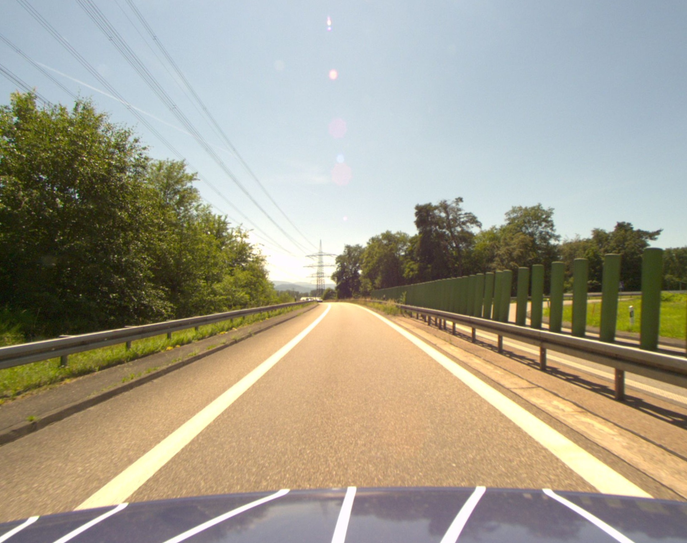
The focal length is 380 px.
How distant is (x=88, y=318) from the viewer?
48.3 feet

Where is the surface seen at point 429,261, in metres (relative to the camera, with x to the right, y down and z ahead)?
(14.92, -1.65, 64.90)

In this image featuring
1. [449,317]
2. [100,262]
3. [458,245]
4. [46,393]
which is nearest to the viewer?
[46,393]

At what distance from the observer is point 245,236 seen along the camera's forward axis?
140 feet

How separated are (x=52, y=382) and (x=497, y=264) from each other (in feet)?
194

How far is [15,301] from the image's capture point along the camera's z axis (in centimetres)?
1320

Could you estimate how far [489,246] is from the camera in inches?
2354

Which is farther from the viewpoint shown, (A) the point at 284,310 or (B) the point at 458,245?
(B) the point at 458,245

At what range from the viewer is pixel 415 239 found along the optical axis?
67.6m

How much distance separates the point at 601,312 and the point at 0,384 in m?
8.92

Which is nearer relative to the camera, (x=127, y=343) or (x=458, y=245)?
(x=127, y=343)

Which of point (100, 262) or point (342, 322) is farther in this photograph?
point (342, 322)

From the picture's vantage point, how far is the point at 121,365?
26.3 ft

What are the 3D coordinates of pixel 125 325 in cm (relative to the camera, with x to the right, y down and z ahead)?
(-864, 217, 1534)

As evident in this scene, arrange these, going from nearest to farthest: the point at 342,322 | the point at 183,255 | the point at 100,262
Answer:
the point at 100,262 → the point at 342,322 → the point at 183,255

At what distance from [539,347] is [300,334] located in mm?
10579

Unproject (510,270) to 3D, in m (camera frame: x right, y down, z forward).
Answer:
(25.89, -0.14, 57.84)

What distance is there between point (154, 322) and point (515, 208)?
68.8 metres

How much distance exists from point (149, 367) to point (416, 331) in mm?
10073

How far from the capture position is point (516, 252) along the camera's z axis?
5952 cm

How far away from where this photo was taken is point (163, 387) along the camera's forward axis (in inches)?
282

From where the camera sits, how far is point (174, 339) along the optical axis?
12.3 metres

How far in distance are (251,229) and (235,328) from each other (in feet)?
93.2
